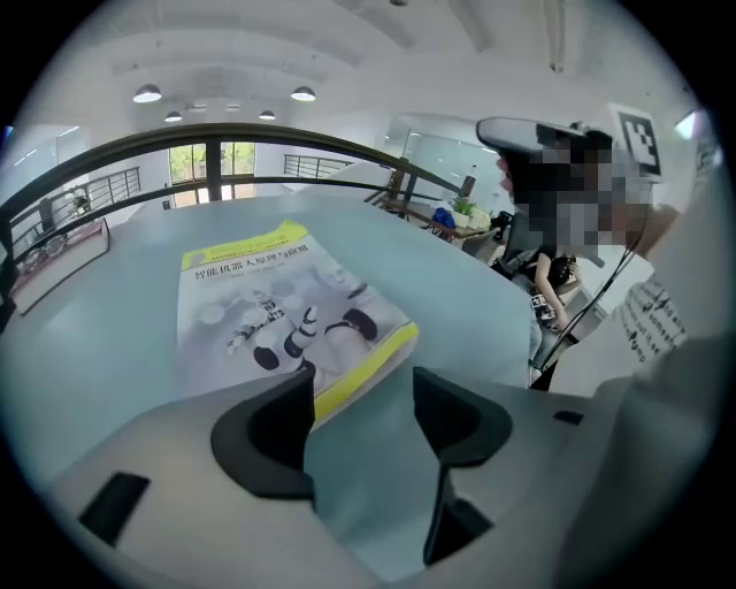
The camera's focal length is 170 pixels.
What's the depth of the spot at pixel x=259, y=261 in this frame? Approximately 19.4 cm.
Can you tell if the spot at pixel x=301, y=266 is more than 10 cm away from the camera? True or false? True.
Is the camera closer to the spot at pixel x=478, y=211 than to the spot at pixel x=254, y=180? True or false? False.
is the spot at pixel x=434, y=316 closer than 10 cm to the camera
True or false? False.
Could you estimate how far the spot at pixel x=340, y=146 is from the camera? Approximately 74.5 cm.
